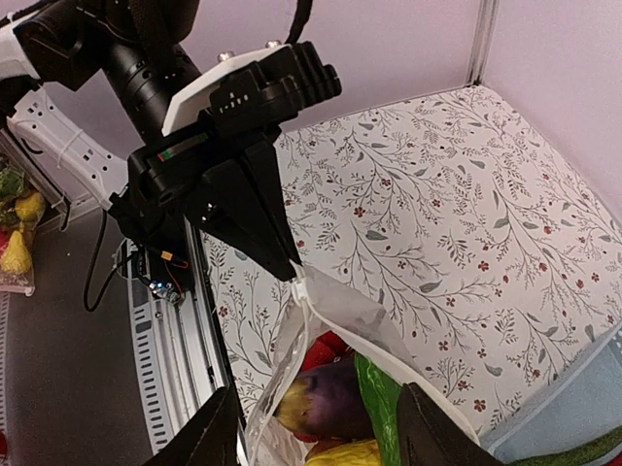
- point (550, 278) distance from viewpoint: 40.9 cm
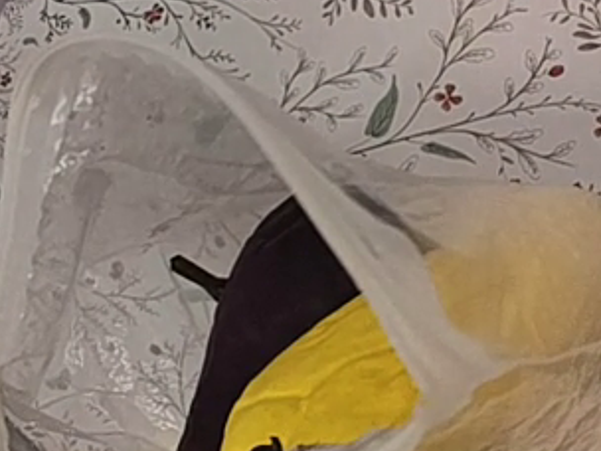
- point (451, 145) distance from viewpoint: 33.2 cm
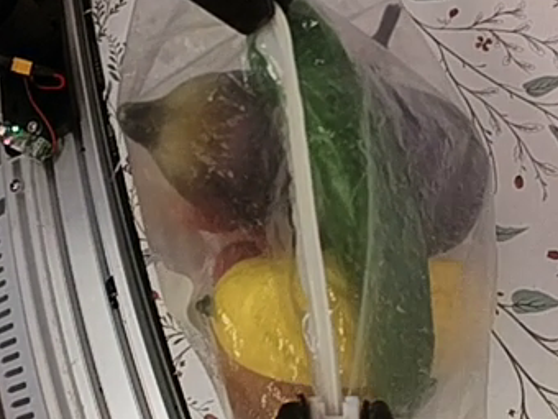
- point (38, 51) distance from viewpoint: 40.9 cm
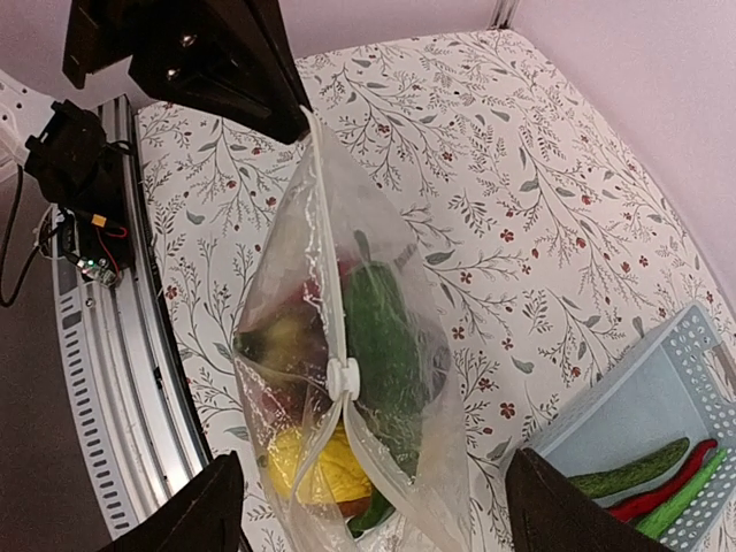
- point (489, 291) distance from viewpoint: 40.6 cm
